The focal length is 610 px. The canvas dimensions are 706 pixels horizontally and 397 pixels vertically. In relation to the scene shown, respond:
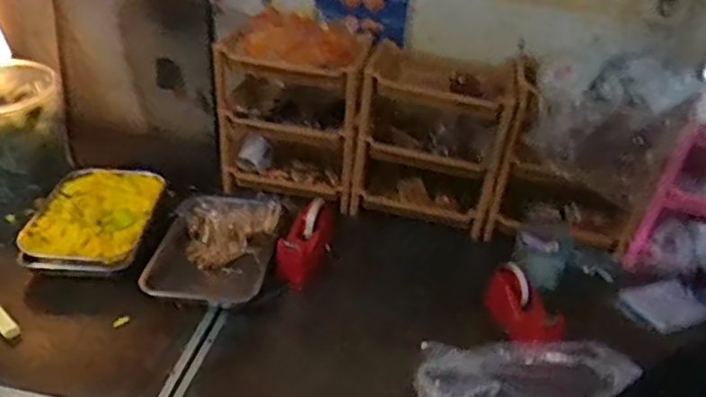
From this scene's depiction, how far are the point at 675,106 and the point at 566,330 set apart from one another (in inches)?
20.69

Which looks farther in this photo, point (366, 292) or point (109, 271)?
point (366, 292)

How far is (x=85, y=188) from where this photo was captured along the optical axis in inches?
51.74

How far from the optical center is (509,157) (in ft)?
3.956

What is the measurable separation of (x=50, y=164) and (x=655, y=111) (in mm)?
1277

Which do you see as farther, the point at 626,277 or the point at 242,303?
the point at 626,277

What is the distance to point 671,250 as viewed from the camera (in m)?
1.295

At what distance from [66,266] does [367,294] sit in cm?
58.0

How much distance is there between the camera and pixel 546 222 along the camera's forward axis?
139.2cm

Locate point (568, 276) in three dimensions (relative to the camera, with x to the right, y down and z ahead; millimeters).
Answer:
(461, 166, 1303)

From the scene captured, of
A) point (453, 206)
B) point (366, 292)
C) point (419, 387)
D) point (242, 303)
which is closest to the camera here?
point (419, 387)

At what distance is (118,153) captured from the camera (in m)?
1.719

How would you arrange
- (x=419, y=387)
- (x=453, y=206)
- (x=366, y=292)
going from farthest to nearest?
(x=453, y=206), (x=366, y=292), (x=419, y=387)

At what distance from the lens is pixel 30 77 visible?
4.486 ft

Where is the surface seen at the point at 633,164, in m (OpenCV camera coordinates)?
(0.554, -0.066, 1.201)

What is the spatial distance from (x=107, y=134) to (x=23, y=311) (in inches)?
29.08

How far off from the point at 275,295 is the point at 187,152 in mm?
696

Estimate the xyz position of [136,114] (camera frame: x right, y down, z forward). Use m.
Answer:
(-0.582, -0.225, 1.633)

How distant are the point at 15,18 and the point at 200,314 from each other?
101.0 cm

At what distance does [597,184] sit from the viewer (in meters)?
1.245

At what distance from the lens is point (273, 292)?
1155 millimetres

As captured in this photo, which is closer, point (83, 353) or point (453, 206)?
point (83, 353)

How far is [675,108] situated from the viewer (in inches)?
47.33
